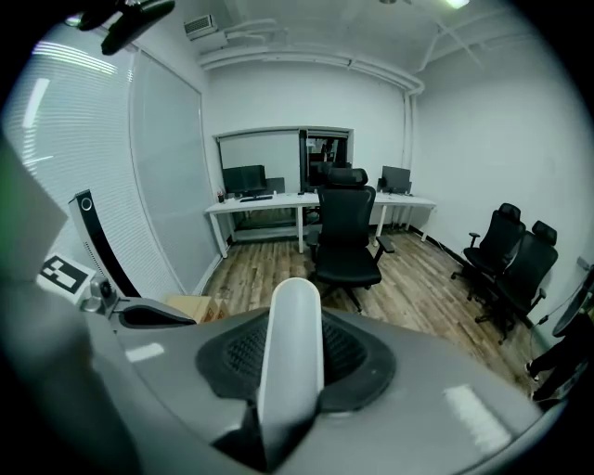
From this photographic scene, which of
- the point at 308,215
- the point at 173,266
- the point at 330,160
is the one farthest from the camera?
the point at 308,215

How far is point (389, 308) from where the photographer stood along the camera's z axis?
113.3 cm

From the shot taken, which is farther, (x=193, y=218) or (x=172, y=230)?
(x=193, y=218)

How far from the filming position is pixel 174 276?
3.378ft

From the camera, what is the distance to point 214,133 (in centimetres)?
170.2

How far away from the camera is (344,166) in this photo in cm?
189.1

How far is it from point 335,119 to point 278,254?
232.6 cm

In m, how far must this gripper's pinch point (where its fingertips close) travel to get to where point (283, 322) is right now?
0.027

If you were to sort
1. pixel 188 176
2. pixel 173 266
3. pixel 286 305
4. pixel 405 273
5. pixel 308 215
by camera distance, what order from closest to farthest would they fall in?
pixel 286 305, pixel 173 266, pixel 188 176, pixel 405 273, pixel 308 215

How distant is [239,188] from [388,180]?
2458mm

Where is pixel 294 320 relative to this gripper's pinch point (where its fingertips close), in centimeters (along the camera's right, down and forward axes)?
(0.6, -0.2, -2.7)

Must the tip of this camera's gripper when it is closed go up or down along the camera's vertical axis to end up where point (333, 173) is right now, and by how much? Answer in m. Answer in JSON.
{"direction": "up", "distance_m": 0.639}

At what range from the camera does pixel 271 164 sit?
2.164 metres

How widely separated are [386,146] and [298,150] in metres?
1.612

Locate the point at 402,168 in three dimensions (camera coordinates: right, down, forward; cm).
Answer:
(189.3, -124.7, 200.2)

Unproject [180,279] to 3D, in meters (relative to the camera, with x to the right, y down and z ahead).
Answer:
(-1.122, 0.403, 1.115)

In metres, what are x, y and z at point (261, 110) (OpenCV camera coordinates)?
(-0.520, -1.917, 1.653)

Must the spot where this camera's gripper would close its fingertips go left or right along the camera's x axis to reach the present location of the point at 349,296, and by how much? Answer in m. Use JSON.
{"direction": "right", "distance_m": 0.501}

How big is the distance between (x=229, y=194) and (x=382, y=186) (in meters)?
2.560

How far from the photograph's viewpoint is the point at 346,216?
1.245 m

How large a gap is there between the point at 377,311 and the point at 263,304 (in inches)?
43.10

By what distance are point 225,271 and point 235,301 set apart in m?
0.582

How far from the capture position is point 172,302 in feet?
2.612

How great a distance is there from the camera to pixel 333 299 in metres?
1.319

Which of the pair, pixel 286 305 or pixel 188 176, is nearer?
pixel 286 305

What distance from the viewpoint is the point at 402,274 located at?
151.6 cm

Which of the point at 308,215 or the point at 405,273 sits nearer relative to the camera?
the point at 405,273
